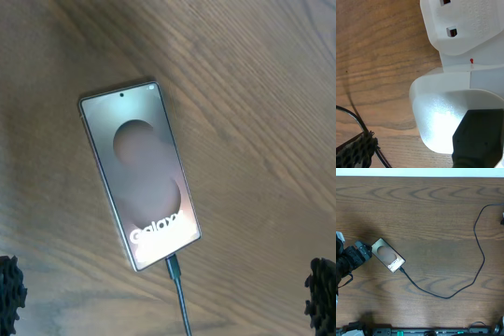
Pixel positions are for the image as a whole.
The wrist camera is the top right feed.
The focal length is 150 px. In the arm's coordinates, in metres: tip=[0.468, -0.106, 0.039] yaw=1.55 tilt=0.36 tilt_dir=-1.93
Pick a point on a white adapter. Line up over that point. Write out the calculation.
White adapter: at (449, 103)
Where the gripper would land: (442, 138)
Offset right in the image ≈ 0.007 m
Offset up in the image ≈ 0.030 m
Image right, in the arm's axes = (cos(yaw), sin(yaw)) = (cos(1.55), sin(1.55)) = (0.021, 1.000)
Image up, in the arm's axes = (-sin(yaw), cos(yaw)) = (-1.000, 0.021)
Move = offset right · image right + offset up · image up = 0.007 · (0.021, 1.000) + 0.030 · (-1.000, 0.021) = (-0.030, 0.008) m
Target = tip + move = (0.468, -0.106) + (-0.030, 0.008) = (0.438, -0.098) m
Distance to move = √((-0.030)² + 0.008²) = 0.031 m
Lined up before the move (within 0.02 m)? 0.031 ≥ 0.02, so no
